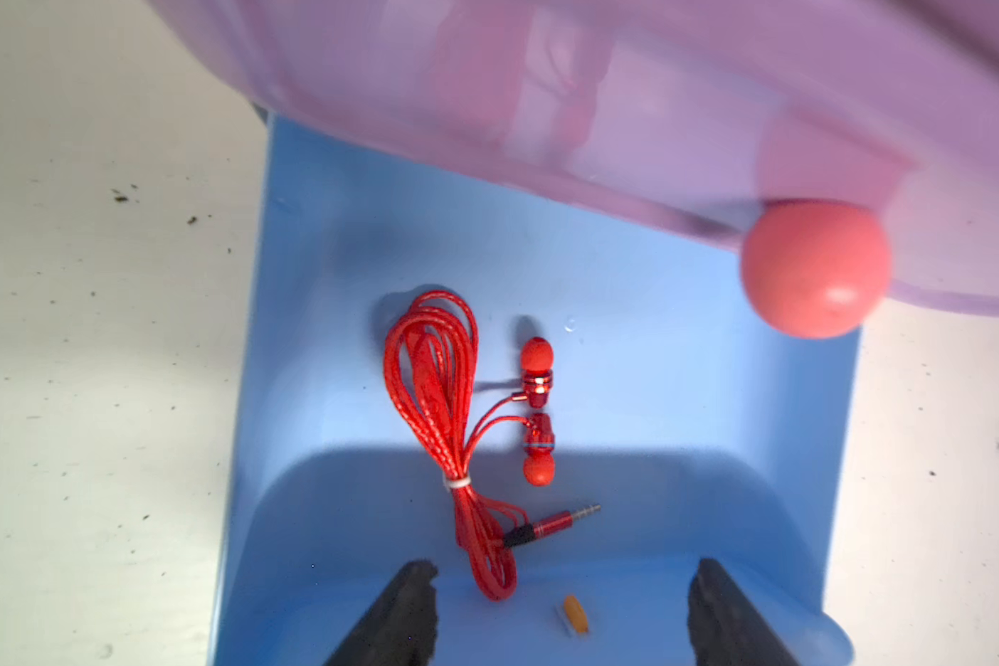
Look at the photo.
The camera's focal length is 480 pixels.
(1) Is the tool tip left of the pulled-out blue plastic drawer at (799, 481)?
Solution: Yes.
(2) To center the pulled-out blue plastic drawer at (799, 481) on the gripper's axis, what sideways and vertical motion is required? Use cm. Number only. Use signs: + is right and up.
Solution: 9.7, -6.0
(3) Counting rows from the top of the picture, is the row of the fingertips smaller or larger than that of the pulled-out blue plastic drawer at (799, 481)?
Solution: Larger.
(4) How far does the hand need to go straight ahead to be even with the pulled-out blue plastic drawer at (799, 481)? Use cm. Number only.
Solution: 8.4
